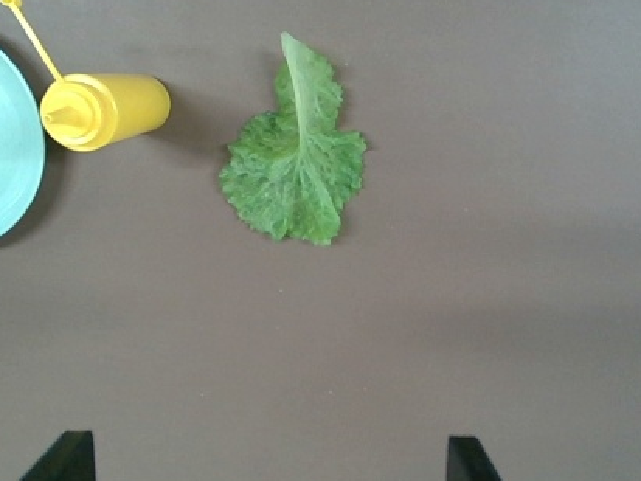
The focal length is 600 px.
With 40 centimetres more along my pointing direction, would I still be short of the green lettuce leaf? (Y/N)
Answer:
N
